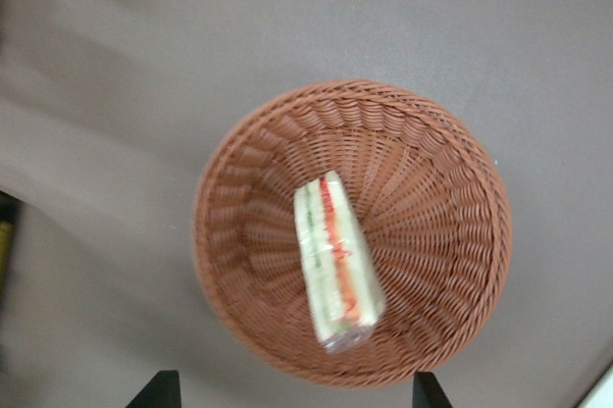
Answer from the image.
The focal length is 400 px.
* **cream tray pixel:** Can't see any cream tray
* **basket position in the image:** [439, 204]
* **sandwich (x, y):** [337, 263]
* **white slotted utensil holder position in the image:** Not in this picture
